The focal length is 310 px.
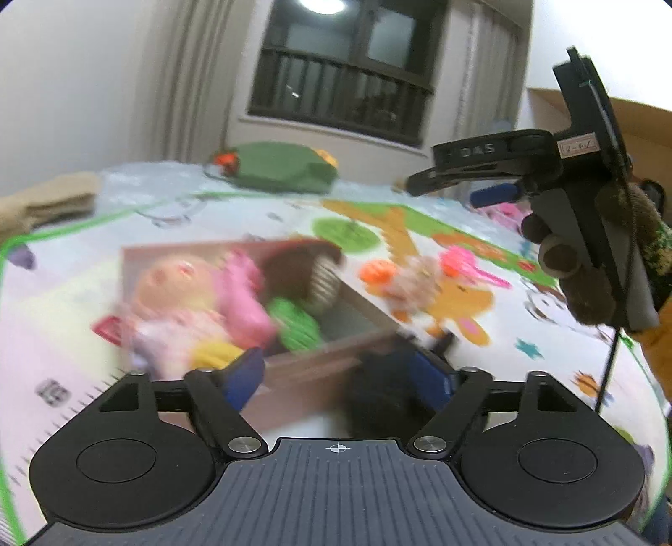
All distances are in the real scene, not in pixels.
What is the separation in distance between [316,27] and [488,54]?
1.432m

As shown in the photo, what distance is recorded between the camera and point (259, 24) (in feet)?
5.169

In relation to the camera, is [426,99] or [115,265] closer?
[115,265]

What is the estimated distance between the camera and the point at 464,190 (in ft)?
7.666

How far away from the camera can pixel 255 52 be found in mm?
1676

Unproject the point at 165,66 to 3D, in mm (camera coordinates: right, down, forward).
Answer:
(-1098, -1360, 1462)

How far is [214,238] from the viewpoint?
489mm

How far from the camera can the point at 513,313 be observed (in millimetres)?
461

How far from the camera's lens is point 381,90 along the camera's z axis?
211.4cm

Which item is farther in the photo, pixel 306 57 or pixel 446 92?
pixel 446 92

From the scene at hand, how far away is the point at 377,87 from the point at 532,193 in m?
2.369

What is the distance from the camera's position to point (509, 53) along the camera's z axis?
1.917 meters

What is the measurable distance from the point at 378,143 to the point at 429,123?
1.565ft

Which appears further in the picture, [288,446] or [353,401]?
[353,401]

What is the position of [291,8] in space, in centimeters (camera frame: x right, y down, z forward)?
(-32.0, -193.4, 163.0)

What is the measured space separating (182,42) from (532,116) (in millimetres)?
2300

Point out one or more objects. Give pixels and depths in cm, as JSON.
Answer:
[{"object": "brown hat", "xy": [306, 273], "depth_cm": 24.9}, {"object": "pink caterpillar", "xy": [246, 296], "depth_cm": 23.4}, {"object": "orange-and-white doll", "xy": [403, 277], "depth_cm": 39.7}, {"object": "pale doll", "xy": [168, 277], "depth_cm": 22.8}, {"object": "black plush", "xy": [378, 410], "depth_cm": 18.2}, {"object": "pink box", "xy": [332, 363], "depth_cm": 21.5}]

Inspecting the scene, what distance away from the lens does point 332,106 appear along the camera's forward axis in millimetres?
2098
